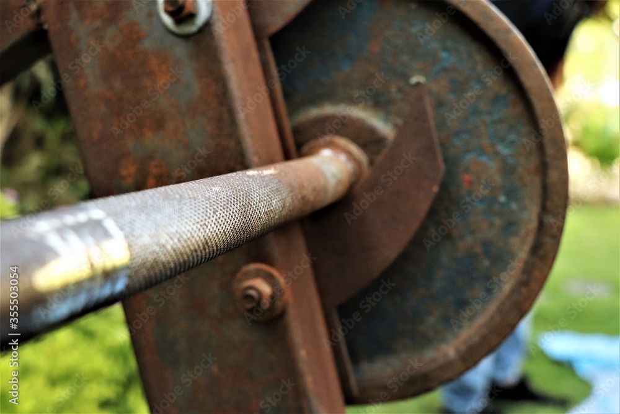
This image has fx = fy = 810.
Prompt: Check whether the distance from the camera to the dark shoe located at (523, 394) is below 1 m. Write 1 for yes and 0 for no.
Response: 0

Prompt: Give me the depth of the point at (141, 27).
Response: Measured from the camera, the point at (141, 27) is 1.22 m away.

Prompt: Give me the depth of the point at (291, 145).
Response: From the look of it, the point at (291, 145) is 1.35 m from the camera.

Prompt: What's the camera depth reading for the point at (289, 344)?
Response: The scene depth at the point at (289, 344) is 1.21 m.

